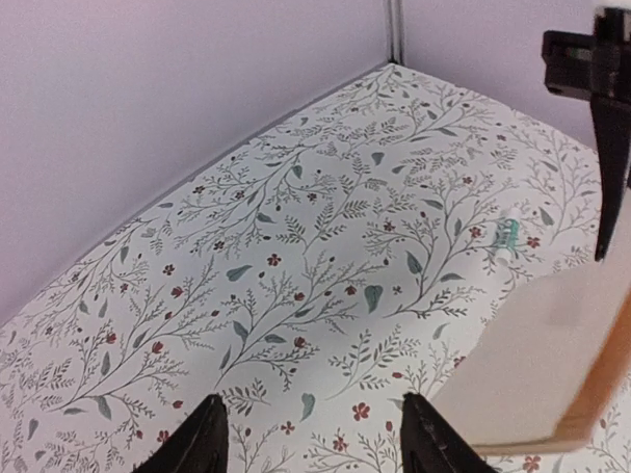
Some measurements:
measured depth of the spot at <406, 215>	42.6cm
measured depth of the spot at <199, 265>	42.7cm
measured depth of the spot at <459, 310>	33.8cm
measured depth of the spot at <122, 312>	39.9cm
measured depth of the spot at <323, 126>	57.2cm
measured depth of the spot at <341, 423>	28.9cm
